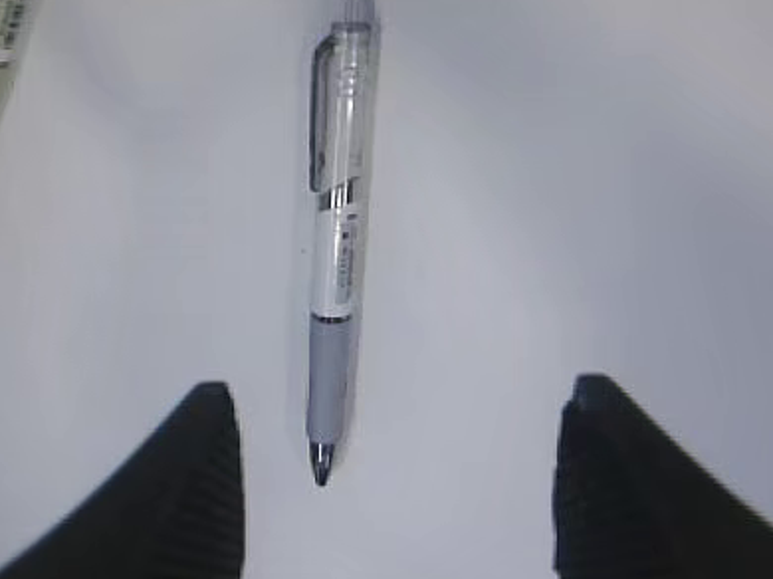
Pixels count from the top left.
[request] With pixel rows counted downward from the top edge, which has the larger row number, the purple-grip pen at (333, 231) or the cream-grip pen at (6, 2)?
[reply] the purple-grip pen
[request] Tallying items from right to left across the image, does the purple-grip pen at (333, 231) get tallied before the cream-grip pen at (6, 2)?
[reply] yes
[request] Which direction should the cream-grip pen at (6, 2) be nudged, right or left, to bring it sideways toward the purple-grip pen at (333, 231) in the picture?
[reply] right
